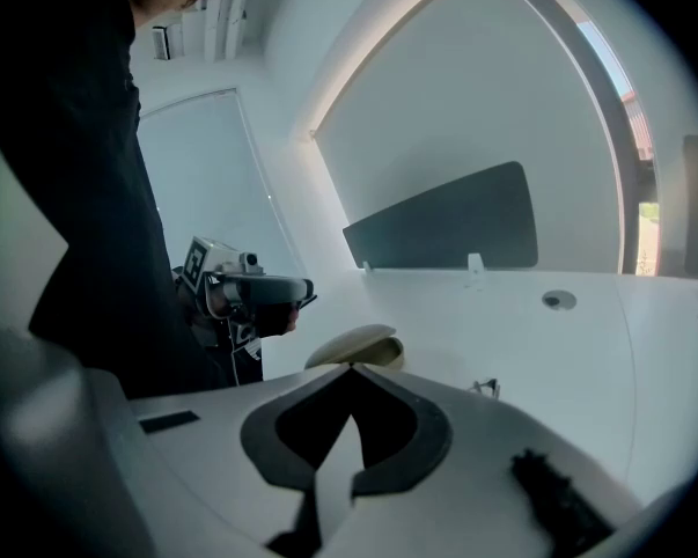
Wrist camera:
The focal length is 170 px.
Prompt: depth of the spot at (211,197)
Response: 0.822 m.

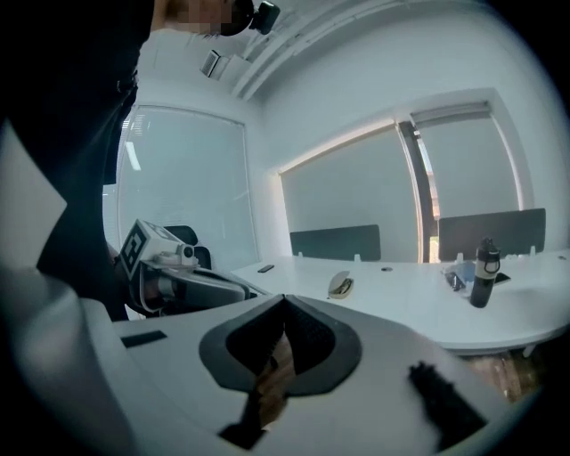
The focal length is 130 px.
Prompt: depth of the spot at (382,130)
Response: 0.787 m.

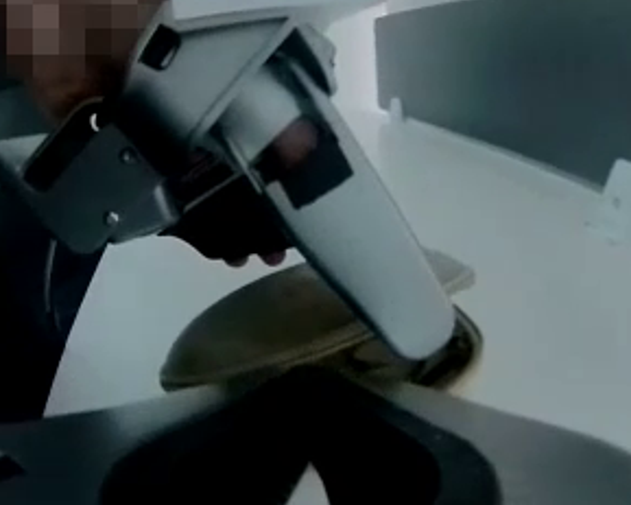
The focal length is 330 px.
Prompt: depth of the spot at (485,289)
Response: 0.247 m.

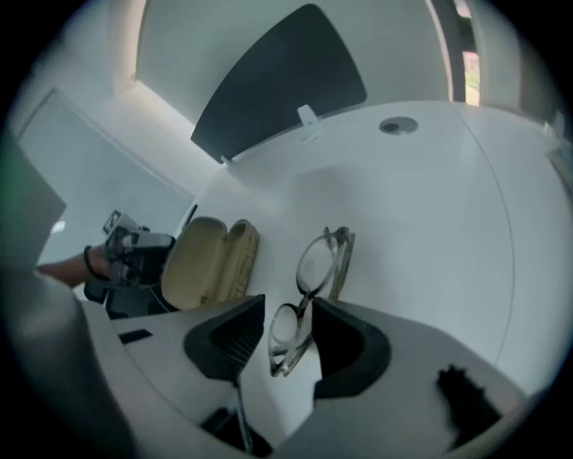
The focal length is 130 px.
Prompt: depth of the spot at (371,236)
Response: 0.121 m.

